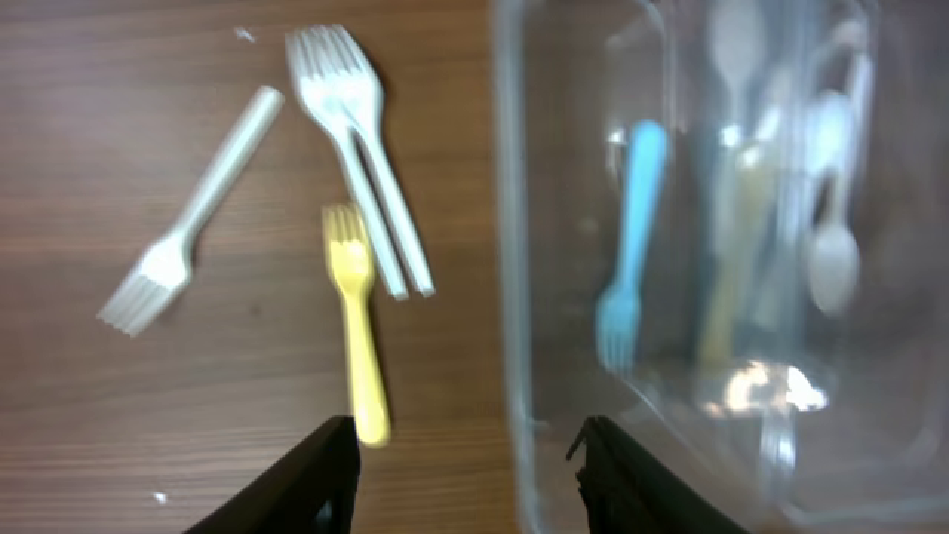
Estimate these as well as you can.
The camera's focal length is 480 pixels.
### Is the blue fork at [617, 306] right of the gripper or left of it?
The blue fork at [617, 306]? right.

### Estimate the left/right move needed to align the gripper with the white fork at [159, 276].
About 19.3 centimeters to the left, I think.

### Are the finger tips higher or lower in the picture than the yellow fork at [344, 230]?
In the picture, the finger tips appear lower than the yellow fork at [344, 230].

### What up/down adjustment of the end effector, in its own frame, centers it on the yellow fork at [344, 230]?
Move the gripper 3.9 centimeters down.

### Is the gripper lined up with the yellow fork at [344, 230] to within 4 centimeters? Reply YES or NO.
NO

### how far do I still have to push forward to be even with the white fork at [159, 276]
About 18.9 centimeters.

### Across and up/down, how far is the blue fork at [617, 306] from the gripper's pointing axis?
Move the gripper 9.7 centimeters to the right and 9.5 centimeters down.

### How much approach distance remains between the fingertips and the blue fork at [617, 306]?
21.1 centimeters ahead.

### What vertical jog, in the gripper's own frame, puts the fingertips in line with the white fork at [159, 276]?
It's 6.1 centimeters down.

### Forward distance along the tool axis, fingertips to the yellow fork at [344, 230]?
Estimated 20.8 centimeters.

